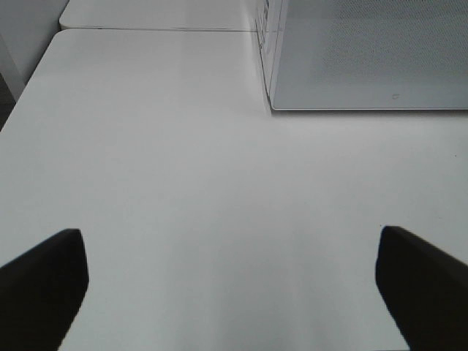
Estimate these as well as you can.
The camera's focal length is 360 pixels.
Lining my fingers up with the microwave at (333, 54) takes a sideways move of 12.9 centimetres to the right.
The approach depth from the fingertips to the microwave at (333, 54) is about 35.7 centimetres.
